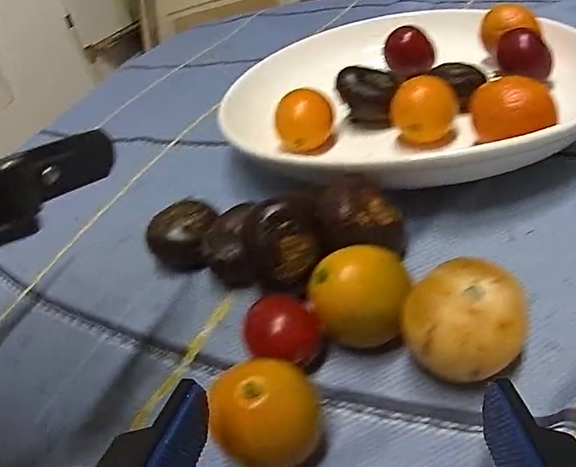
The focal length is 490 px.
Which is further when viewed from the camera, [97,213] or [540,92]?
[97,213]

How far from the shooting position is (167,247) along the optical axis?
0.783 ft

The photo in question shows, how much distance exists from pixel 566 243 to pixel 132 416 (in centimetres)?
19.7

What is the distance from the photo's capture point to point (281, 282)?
0.195 meters

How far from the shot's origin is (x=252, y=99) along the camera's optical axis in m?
0.336

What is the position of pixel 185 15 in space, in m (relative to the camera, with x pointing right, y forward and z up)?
(-0.329, 1.376, 0.671)

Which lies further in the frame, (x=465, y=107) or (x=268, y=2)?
(x=268, y=2)

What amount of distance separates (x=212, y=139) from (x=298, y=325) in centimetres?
23.2

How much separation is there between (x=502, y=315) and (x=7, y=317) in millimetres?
281

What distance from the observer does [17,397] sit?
213mm

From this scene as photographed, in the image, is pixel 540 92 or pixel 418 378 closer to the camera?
pixel 418 378

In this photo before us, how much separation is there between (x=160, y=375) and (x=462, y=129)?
20.8cm

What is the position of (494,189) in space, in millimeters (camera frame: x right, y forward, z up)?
(101, 226, 23)

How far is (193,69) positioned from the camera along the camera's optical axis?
54.6 centimetres

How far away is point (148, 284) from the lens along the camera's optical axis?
249 mm

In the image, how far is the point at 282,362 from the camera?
0.148 metres

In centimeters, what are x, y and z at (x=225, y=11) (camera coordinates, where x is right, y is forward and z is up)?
(-19.3, 130.6, 64.3)

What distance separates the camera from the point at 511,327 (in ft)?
0.443

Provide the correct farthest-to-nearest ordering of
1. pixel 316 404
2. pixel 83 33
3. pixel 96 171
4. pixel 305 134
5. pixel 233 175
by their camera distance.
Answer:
pixel 83 33 > pixel 233 175 > pixel 305 134 > pixel 96 171 > pixel 316 404

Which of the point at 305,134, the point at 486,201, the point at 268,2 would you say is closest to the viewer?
the point at 486,201

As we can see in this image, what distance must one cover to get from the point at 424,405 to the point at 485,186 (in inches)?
4.97

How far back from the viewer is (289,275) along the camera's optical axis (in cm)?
19.5

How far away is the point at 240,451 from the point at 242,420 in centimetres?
1.1
